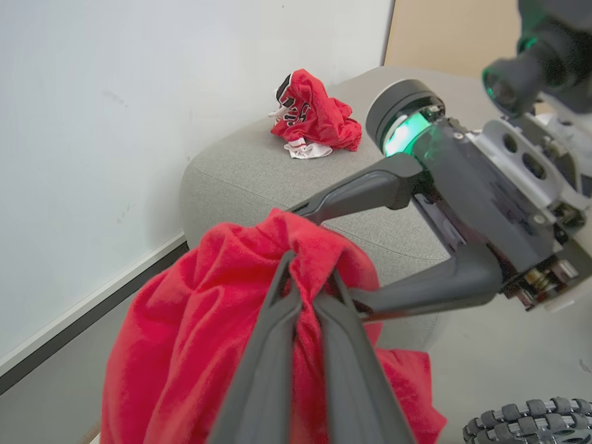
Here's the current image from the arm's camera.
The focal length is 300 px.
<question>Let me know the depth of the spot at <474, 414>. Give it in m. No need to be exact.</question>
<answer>Approx. 0.53 m.</answer>
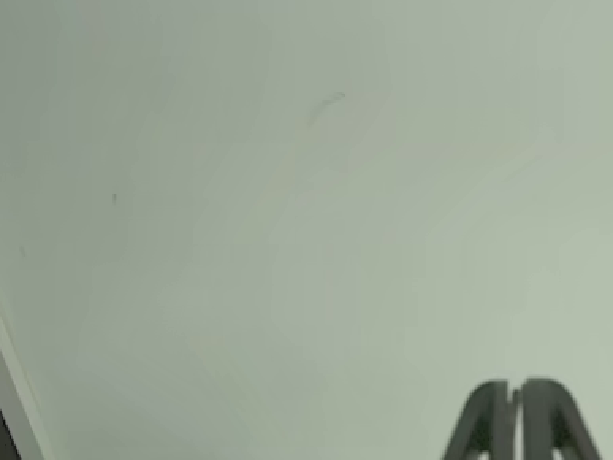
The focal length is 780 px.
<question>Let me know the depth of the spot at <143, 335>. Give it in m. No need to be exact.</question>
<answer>Approx. 0.70 m.</answer>
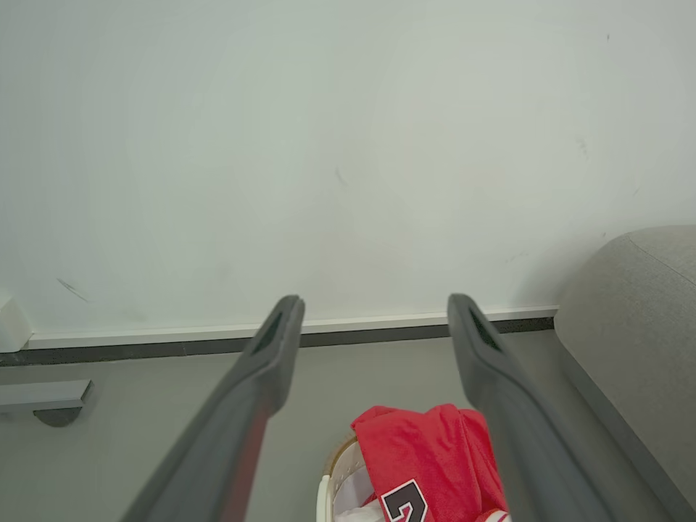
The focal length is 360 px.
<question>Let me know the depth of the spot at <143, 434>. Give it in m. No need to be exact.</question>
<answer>Approx. 0.58 m.</answer>
